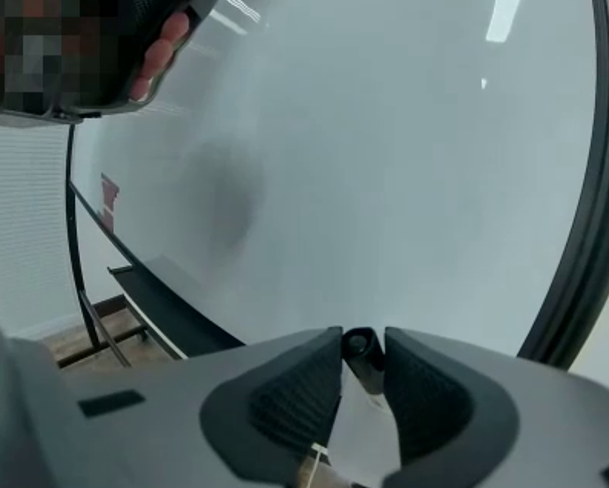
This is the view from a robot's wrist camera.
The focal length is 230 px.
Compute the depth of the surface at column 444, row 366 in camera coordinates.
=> 6.6 cm.
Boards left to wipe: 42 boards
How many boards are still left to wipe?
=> 42 boards
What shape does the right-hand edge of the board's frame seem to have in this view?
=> A curved arc
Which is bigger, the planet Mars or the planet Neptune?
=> Neptune is bigger
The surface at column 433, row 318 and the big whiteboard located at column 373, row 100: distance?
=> 16.4 cm.
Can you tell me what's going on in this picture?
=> A gripper is facing a large, shiny whiteboard on a dark-framed stand, with someone's fingers visible at the upper left.
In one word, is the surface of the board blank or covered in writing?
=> Blank
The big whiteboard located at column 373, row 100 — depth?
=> 13.9 cm.
